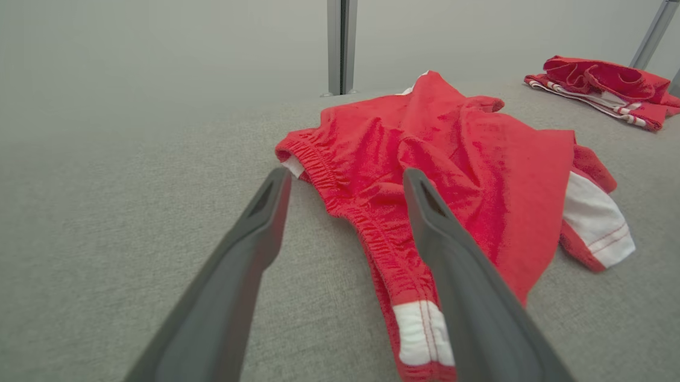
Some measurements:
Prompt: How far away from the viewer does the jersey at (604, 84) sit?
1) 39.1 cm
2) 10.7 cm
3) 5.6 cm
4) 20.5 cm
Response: 1

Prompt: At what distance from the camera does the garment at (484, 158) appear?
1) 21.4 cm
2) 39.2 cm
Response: 1

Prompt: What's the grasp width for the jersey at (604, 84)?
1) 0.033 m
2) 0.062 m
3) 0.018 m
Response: 2

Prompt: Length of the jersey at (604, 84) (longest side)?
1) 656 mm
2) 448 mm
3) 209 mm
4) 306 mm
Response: 3

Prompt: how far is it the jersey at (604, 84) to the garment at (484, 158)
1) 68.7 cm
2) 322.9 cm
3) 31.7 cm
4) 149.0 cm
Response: 3

